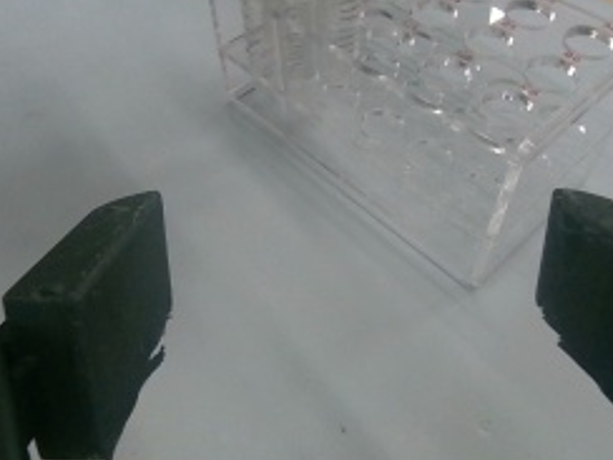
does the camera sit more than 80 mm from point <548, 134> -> yes
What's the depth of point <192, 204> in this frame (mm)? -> 237 mm or so.
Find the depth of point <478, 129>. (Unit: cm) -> 16.2 cm, roughly.
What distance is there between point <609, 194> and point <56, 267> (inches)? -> It comes to 9.0 in.
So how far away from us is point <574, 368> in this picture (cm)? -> It's 18.7 cm away.
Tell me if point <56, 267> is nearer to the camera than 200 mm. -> yes
